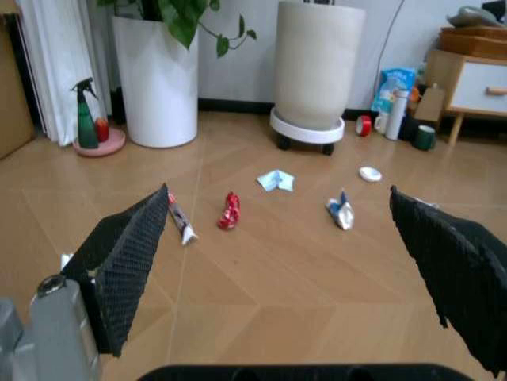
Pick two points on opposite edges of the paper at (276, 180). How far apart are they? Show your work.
Real size ≈ 15.3 cm
Edge pixels: (257, 180), (293, 181)
Apparent size = √((293 − 257)² + (181 − 180)²) = 36 px
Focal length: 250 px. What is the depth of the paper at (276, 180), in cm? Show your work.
Distance = focal length × real size ÷ apparent size = 250 × 15.3 ÷ 36 = 106.2 cm
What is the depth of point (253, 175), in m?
1.106
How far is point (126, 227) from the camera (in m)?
0.079
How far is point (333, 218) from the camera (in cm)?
91.8
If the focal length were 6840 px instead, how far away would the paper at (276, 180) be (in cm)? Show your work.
Distance = focal length × real size ÷ apparent size = 6840 × 15.3 ÷ 36 = 2907.0 cm
